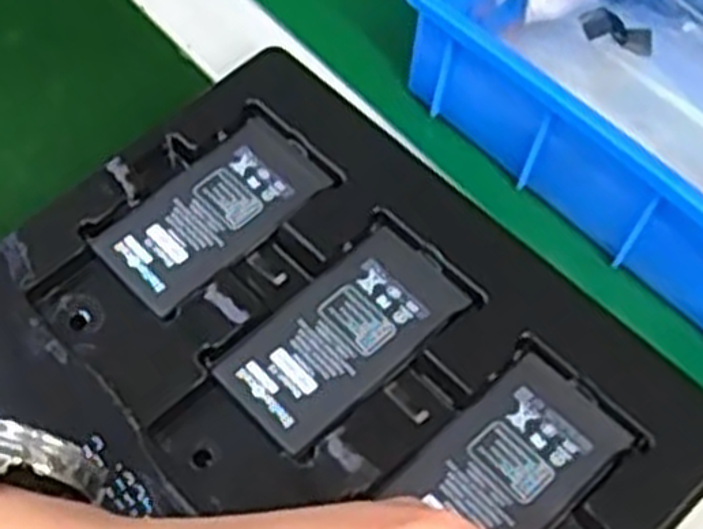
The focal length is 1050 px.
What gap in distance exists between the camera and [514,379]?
0.37 meters

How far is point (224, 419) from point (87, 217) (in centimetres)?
9.5

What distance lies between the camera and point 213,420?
0.36 meters

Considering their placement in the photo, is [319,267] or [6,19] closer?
[319,267]

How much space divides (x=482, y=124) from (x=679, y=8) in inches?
4.50

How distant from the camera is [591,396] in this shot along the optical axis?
36.8 cm

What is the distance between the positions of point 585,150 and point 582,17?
0.274 ft

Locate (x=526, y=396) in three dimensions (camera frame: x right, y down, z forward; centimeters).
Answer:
(5.8, 4.4, 36.6)

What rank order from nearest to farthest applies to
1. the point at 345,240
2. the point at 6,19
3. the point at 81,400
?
the point at 81,400, the point at 345,240, the point at 6,19

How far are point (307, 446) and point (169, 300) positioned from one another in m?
0.07

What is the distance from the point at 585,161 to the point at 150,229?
16.2cm

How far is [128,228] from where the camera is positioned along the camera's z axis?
0.39m

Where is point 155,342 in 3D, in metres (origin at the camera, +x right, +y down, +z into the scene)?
(-0.069, 0.028, 0.368)

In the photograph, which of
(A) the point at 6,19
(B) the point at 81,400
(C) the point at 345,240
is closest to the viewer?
(B) the point at 81,400

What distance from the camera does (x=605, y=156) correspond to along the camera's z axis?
388 millimetres

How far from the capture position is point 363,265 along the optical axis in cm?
38.6

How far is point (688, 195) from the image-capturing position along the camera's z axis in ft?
1.22

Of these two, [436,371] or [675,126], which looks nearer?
[436,371]

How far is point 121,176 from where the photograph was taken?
0.40 meters

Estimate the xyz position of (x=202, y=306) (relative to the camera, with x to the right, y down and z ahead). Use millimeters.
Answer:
(-54, 15, 375)

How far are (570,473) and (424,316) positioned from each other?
0.231 feet

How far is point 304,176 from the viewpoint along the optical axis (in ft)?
1.33

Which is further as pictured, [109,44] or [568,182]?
[109,44]
